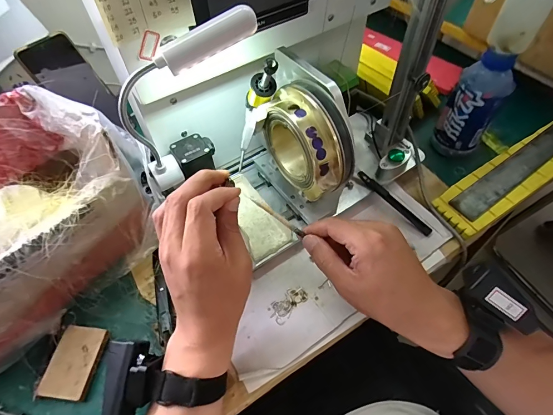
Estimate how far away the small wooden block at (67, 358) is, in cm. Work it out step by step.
Opposite edges: (87, 327), (58, 399)
Actual size ≈ 8.6 cm
Apparent size = √((87 − 58)² + (399 − 327)²) = 78 px
Focal length ≈ 330 px
Distance from the camera = focal length × actual size ÷ apparent size = 330 × 8.6 ÷ 78 = 36.4 cm
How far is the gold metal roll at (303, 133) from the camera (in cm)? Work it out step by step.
Opposite edges: (280, 87), (338, 188)
Actual size ≈ 12.1 cm
Apparent size = √((338 − 280)² + (188 − 87)²) = 116 px
Distance from the camera = focal length × actual size ÷ apparent size = 330 × 12.1 ÷ 116 = 34.4 cm
